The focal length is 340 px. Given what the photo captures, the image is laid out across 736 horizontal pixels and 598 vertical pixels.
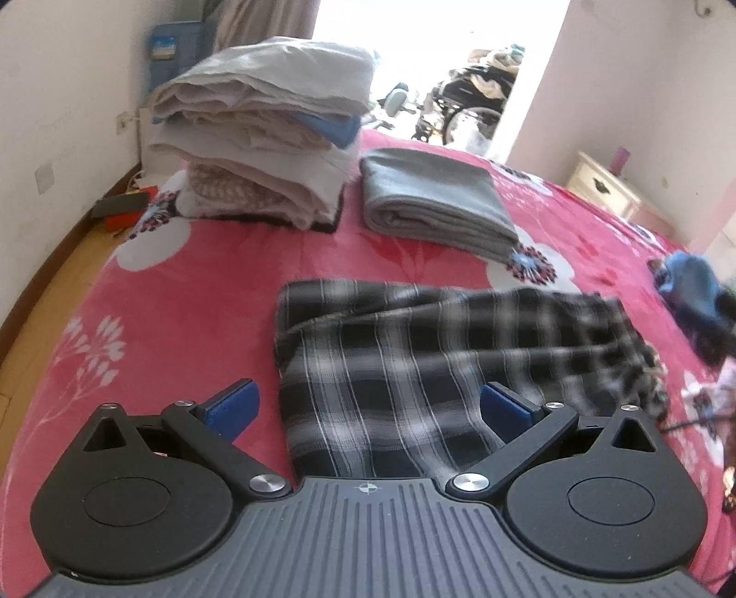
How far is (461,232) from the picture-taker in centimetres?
47.4

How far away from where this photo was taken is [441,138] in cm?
210.2

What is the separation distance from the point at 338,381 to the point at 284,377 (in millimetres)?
43

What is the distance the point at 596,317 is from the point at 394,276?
266mm

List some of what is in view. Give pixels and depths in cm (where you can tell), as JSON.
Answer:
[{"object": "folded grey garment", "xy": [433, 203], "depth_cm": 45.7}, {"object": "pink floral bedspread", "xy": [184, 295], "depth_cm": 30.8}, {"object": "wooden floor", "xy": [51, 285]}, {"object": "black-and-white plaid garment", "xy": [414, 368], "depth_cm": 29.3}, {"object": "dark blue garment", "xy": [695, 299]}, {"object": "cream nightstand", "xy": [603, 184], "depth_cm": 137.6}]

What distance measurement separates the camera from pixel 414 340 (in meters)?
0.315

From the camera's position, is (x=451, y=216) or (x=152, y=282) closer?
(x=152, y=282)

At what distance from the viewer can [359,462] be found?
0.224 meters

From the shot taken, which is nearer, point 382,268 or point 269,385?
point 269,385

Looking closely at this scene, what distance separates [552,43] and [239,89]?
74.48 inches

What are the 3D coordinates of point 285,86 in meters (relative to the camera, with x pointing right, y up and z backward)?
(-0.079, 0.205, -0.273)

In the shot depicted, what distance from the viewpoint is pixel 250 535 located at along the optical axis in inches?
1.69

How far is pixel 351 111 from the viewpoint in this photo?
304 mm

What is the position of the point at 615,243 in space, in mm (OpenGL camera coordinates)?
(681, 165, -765)

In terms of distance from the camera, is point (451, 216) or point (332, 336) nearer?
point (332, 336)

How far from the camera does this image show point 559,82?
1368mm

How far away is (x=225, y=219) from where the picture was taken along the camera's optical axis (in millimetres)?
408

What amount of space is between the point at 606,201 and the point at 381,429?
1.720 metres
